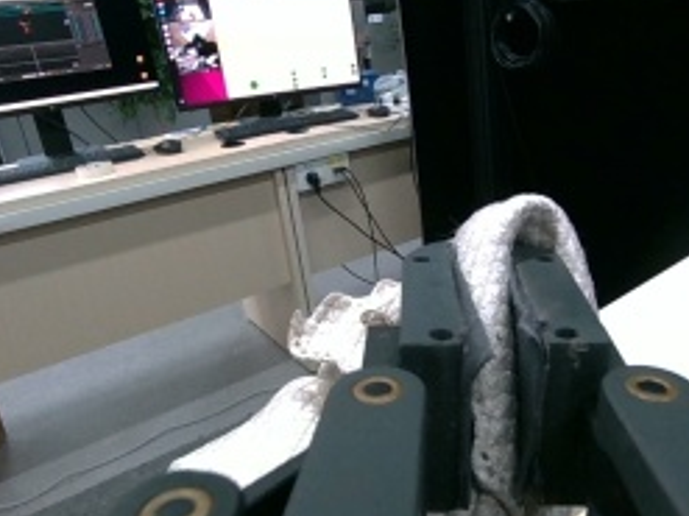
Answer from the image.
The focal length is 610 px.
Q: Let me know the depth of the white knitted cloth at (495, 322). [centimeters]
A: About 9.1 centimeters
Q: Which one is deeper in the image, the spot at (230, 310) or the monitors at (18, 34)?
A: The spot at (230, 310)
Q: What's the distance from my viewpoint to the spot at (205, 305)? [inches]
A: About 69.0 inches
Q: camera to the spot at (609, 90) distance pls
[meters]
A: About 1.300 meters
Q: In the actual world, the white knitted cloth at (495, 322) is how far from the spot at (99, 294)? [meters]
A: About 1.636 meters
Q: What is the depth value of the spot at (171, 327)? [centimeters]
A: About 248.9 centimeters
